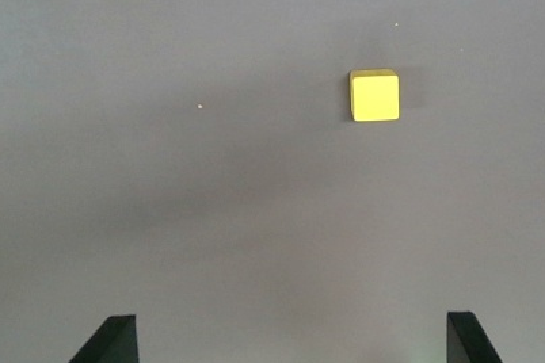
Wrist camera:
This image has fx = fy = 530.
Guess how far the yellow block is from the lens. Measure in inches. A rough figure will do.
22
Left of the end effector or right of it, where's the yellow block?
right
